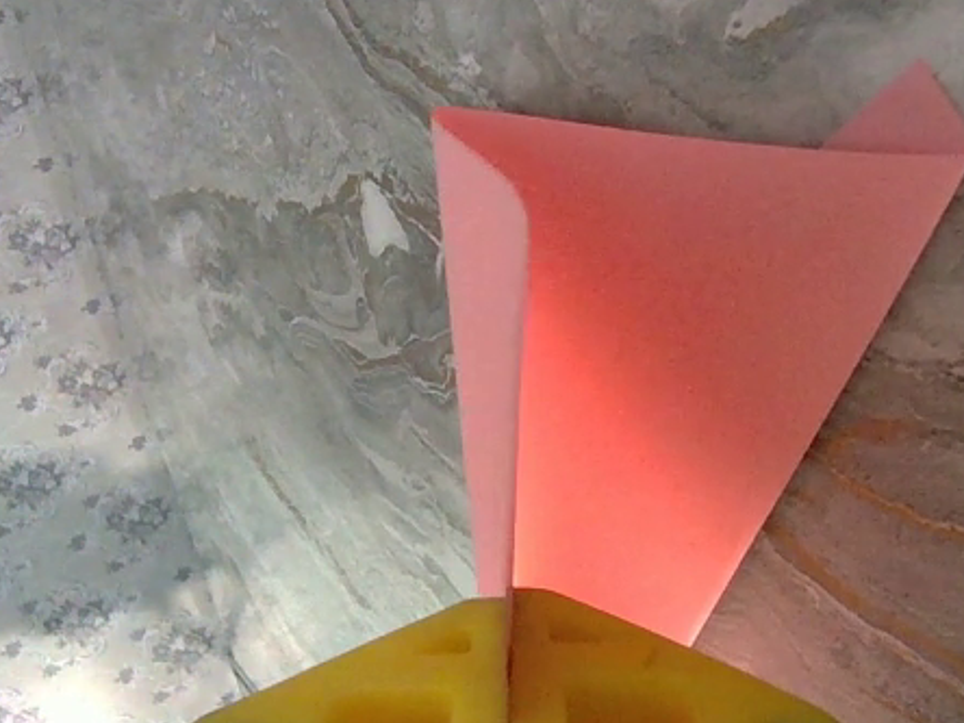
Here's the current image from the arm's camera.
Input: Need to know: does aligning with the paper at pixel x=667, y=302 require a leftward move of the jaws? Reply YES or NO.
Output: NO
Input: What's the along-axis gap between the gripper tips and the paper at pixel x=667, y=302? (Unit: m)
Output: It's 0.037 meters.
